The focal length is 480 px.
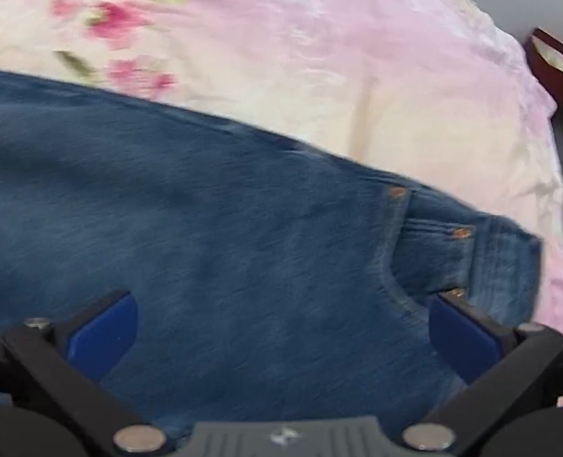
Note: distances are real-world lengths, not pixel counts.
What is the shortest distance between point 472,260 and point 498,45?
0.42m

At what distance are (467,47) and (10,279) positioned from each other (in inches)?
19.98

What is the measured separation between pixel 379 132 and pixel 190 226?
18.4 cm

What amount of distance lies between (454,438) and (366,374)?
0.22 m

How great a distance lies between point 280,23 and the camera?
47.0 cm

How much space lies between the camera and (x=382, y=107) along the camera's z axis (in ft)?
1.38

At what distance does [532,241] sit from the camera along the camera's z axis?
31.8cm

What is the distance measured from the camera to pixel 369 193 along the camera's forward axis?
0.34m

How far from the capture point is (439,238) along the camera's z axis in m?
0.32

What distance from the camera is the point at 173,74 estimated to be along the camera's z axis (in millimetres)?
400

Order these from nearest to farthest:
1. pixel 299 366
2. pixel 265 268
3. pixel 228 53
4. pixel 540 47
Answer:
pixel 299 366
pixel 265 268
pixel 228 53
pixel 540 47

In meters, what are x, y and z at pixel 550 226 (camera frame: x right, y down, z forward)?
(0.260, 0.004, 0.426)

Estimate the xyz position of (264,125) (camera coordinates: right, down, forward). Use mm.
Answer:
(-14, -82, 386)

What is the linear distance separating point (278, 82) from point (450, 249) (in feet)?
0.69

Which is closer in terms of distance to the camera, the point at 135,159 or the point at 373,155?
the point at 135,159

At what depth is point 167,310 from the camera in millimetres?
279

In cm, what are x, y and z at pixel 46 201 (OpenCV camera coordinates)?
(-15.6, -1.5, 30.2)

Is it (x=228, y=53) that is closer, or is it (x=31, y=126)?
(x=31, y=126)

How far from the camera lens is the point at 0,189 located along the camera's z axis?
0.29 m

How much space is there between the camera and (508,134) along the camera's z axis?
42.9cm

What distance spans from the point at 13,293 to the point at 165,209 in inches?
4.52

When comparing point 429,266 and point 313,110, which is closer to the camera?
point 429,266

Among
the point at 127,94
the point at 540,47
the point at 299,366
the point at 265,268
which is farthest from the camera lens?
the point at 540,47
